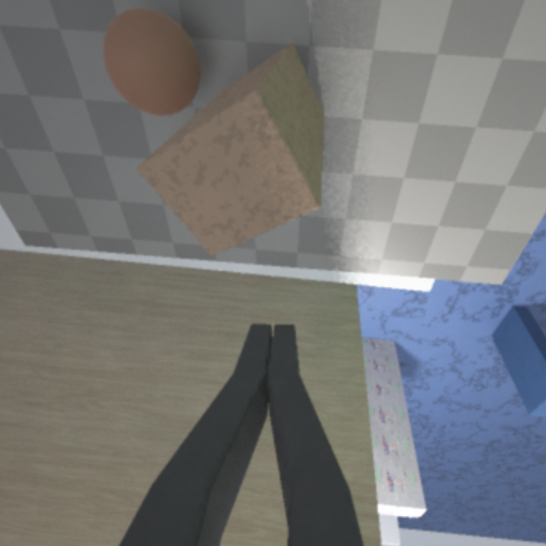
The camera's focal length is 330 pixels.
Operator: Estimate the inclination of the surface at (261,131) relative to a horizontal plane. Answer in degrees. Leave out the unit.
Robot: 0
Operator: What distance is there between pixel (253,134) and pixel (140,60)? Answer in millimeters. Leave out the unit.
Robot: 120
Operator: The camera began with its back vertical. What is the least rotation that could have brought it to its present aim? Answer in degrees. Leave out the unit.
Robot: 50
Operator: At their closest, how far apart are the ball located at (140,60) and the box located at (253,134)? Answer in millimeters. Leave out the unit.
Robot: 11
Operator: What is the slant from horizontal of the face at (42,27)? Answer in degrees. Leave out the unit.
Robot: 0
